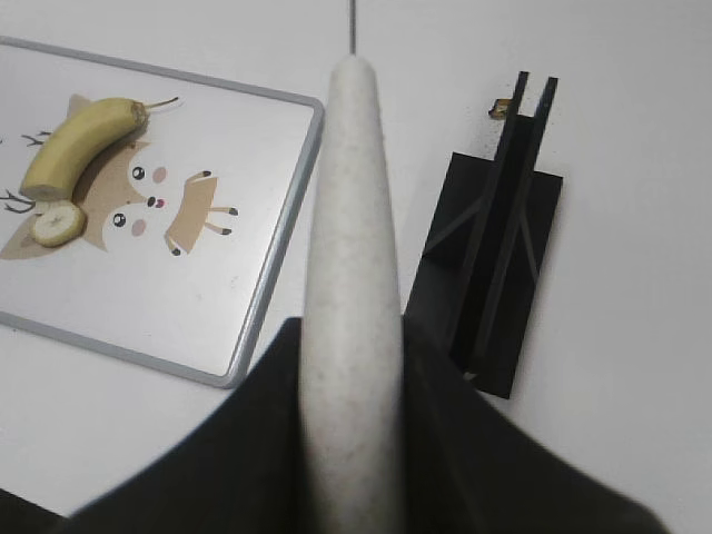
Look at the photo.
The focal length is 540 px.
What's the camera depth reading for the banana located at (78, 146)? Give it in mm. Return JSON.
Answer: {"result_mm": 404}
delta depth the black slotted knife stand located at (495, 246) vs pixel (355, 261)? Give it in mm. Return JSON.
Answer: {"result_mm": 158}
Find the real distance, not the image one, between pixel (57, 189) and the black slotted knife stand located at (495, 246). Give it in mm. Return JSON.
Answer: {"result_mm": 317}
Any idea how far the banana located at (78, 146) is from pixel (437, 29)? Give it in mm. Return JSON.
Answer: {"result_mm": 285}
What depth does the camera see pixel (437, 29) at? Give it in mm. Return JSON.
Answer: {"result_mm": 429}
